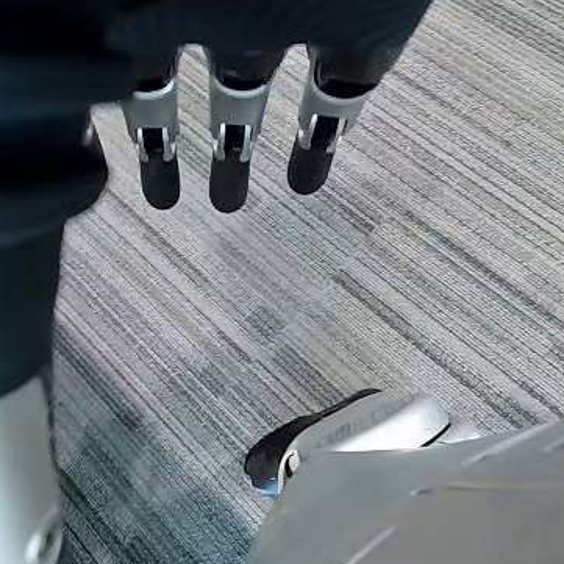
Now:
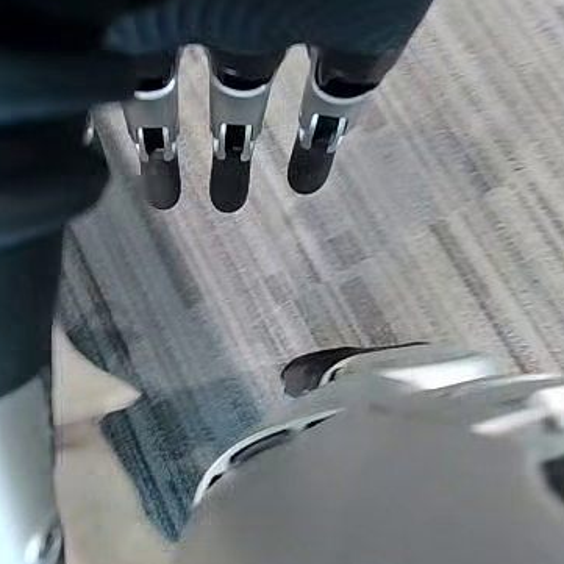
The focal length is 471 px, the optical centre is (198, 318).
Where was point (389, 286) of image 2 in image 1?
[317, 345]
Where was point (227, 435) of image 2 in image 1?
[212, 551]
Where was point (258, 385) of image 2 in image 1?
[226, 486]
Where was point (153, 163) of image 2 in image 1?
on the gripper
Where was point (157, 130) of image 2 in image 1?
on the gripper
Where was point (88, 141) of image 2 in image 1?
on the gripper
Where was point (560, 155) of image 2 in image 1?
[421, 180]
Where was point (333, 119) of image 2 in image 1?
on the gripper
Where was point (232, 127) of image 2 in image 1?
on the gripper
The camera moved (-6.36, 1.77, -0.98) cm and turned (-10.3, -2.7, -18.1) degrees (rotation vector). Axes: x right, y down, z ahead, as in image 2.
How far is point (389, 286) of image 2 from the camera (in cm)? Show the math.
Match in image 1: (317, 345)
Lens distortion: small
With the camera's turn undone = (317, 345) rotated by (10.3, 2.7, 18.1) degrees = (339, 301)
Shift in x = 339 - 389 = -50 px
Pixels from centre = 339 - 198 = 141 px
Depth = (focal length × move right - pixels from centre × move ahead) / shift = (471 × (-6.36) - 141 × (-0.98)) / (-50) = (-2995.56 - (-138.18)) / (-50) = -2857.38 / (-50) = 57.1 cm
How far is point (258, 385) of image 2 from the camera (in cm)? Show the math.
Match in image 1: (226, 486)
Lens distortion: small
With the camera's turn undone = (226, 486) rotated by (10.3, 2.7, 18.1) degrees = (208, 401)
Shift in x = 208 - 258 = -50 px
Pixels from centre = 208 - 198 = 10 px
Depth = (focal length × move right - pixels from centre × move ahead) / shift = (471 × (-6.36) - 10 × (-0.98)) / (-50) = (-2995.56 - (-9.8)) / (-50) = -2985.76 / (-50) = 59.7 cm
